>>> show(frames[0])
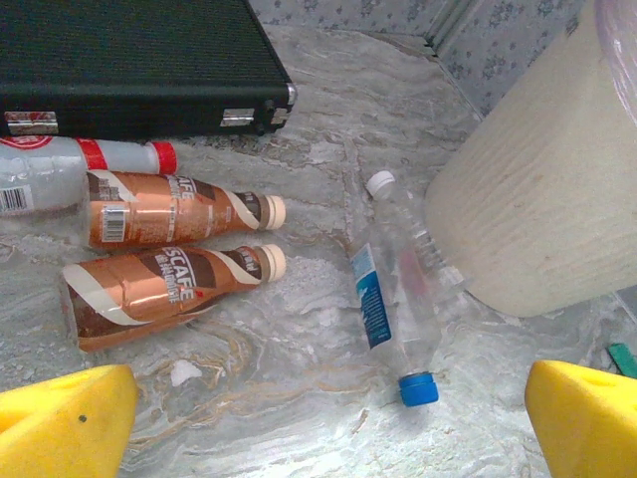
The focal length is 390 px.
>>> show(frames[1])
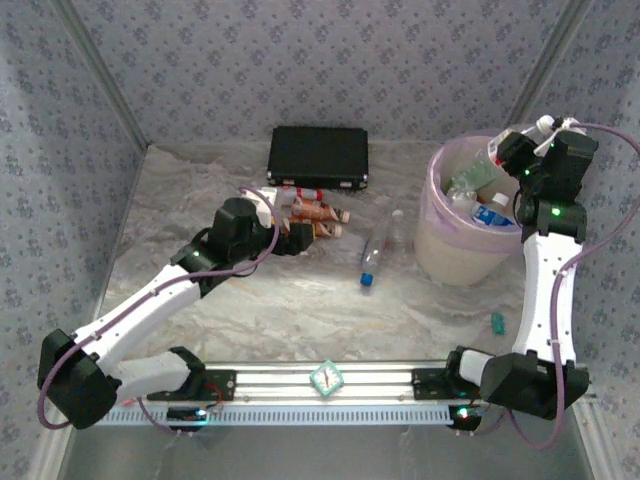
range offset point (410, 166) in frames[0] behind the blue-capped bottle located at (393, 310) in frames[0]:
18.6 centimeters
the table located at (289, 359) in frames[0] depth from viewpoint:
32.6 centimeters
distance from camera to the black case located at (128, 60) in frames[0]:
33.3 centimeters
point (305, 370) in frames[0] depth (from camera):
32.7 centimeters
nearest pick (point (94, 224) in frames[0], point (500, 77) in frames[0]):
point (94, 224) in frames[0]
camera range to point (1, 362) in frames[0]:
24.9 centimeters
